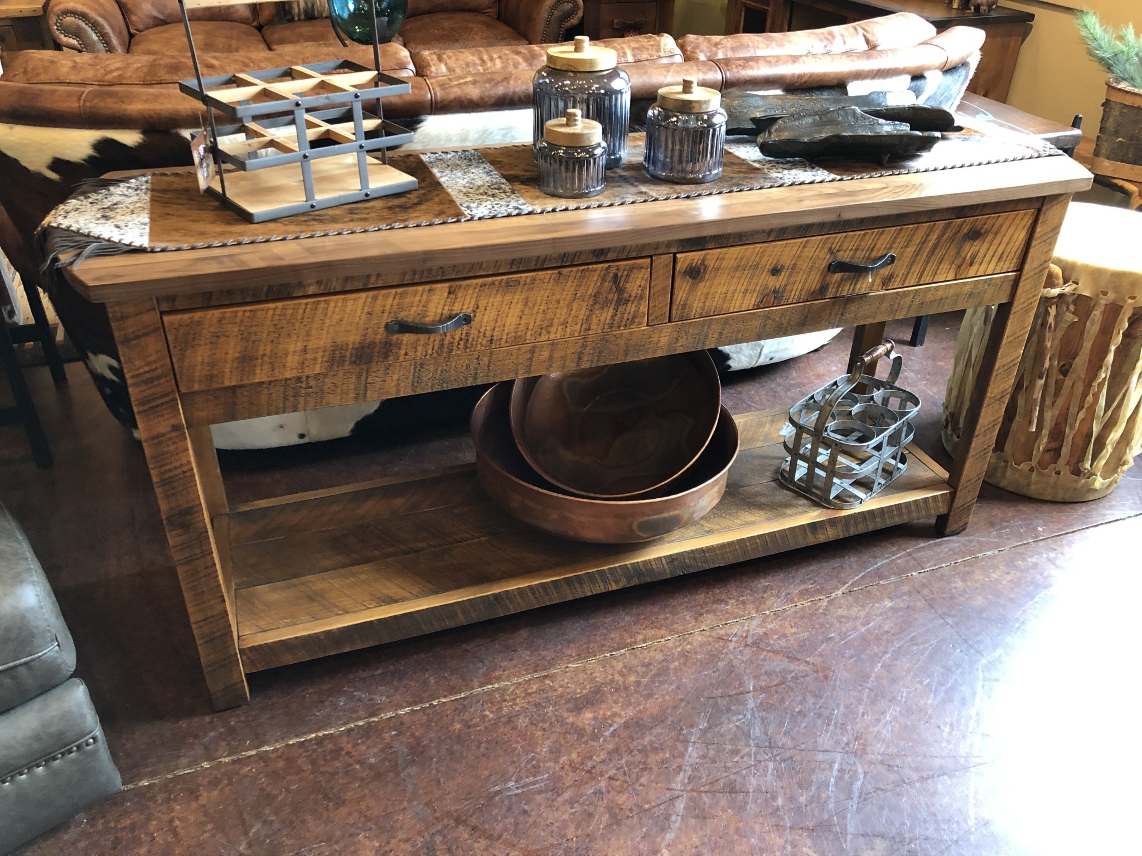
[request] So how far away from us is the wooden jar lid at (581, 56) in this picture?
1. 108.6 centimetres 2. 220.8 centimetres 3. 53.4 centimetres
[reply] 2
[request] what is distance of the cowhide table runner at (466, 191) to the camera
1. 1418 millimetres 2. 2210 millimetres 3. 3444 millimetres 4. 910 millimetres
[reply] 2
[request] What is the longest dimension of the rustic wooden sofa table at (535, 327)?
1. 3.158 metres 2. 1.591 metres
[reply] 2
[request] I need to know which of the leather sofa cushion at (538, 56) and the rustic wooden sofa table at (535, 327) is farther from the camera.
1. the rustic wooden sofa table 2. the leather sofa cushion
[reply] 2
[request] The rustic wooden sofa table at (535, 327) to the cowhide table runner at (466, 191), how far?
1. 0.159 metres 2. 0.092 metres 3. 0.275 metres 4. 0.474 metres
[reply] 3
